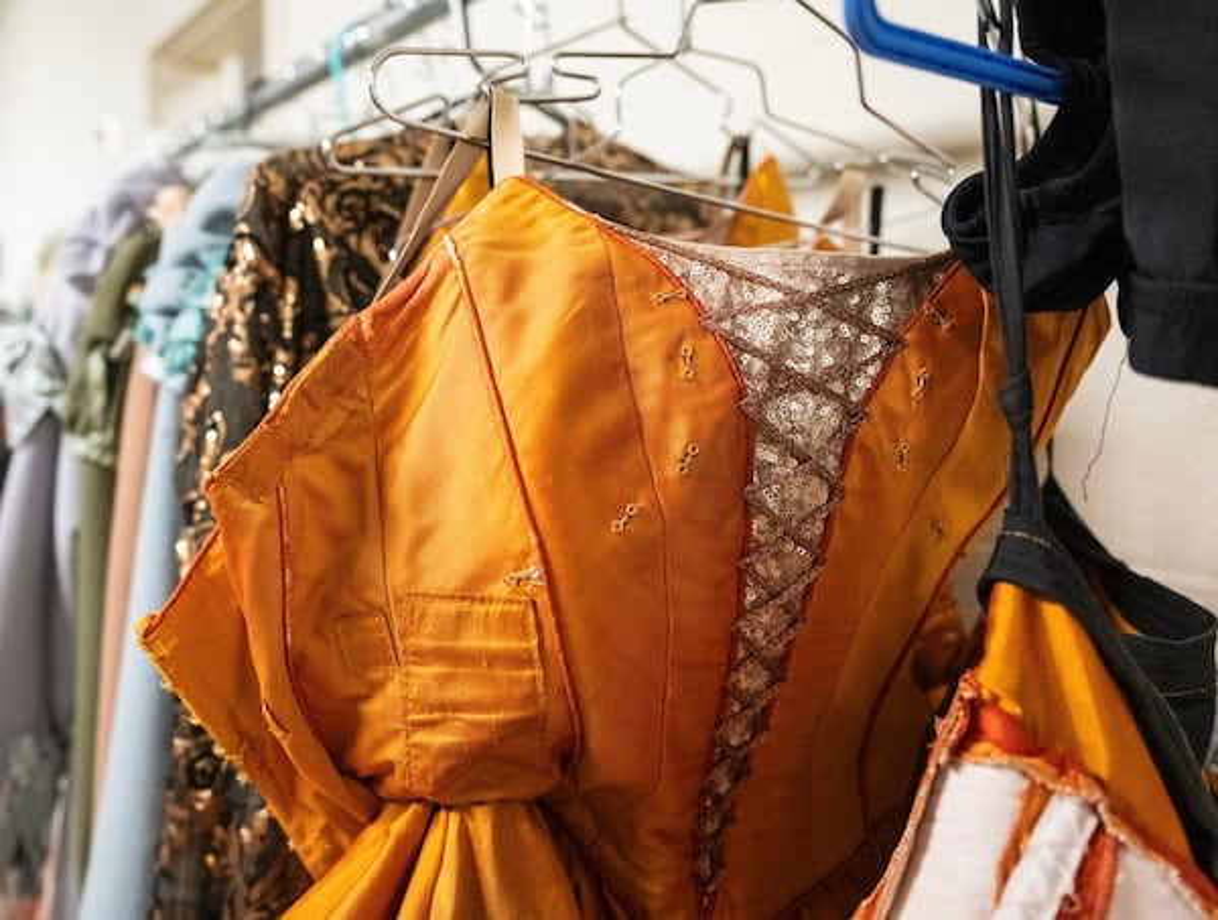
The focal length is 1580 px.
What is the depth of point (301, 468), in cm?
78.1
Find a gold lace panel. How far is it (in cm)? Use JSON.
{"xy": [796, 449], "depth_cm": 83.4}
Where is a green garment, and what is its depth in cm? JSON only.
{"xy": [98, 484], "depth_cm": 128.8}
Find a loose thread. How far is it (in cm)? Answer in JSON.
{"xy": [1105, 423], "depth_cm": 93.2}
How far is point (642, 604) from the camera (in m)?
0.810
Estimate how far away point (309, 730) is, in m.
0.798
